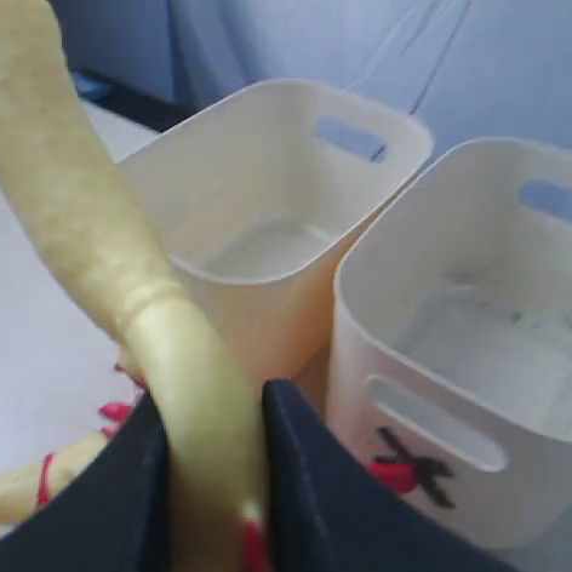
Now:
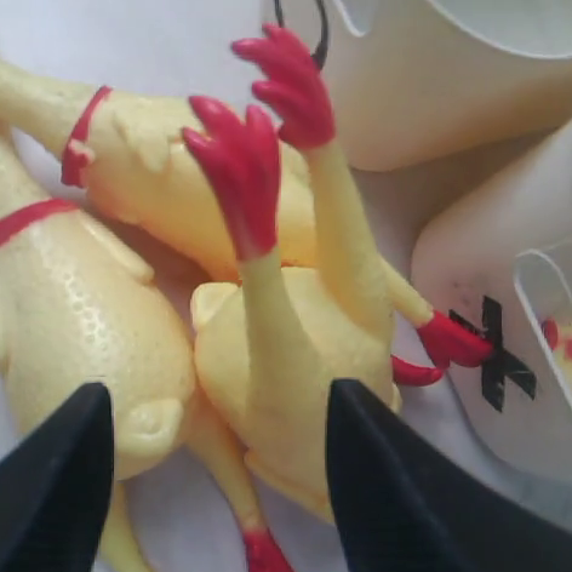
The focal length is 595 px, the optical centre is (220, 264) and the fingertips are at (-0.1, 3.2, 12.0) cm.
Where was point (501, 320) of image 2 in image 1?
[396, 440]
